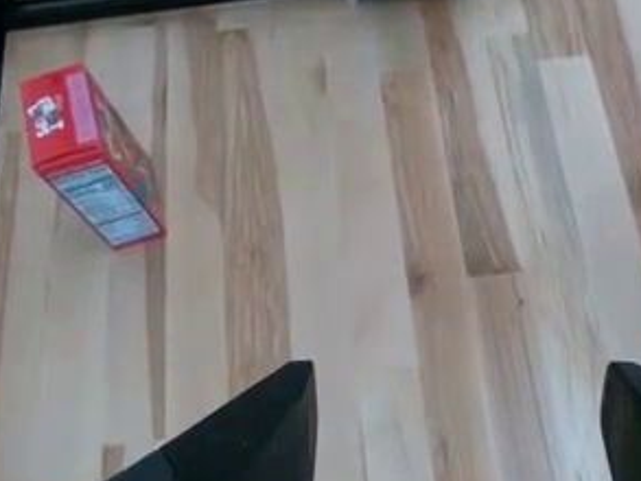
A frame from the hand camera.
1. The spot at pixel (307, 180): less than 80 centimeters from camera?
yes
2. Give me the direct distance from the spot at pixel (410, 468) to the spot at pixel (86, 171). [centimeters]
Best guess: 28.3 centimeters.
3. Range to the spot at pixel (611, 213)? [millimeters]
The depth is 517 millimeters.
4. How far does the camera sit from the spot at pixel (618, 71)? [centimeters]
About 57.0 centimeters from the camera.
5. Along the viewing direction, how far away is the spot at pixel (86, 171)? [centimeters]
Roughly 46.6 centimeters.
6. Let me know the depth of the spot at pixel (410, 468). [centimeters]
The spot at pixel (410, 468) sits about 46.0 centimeters away.
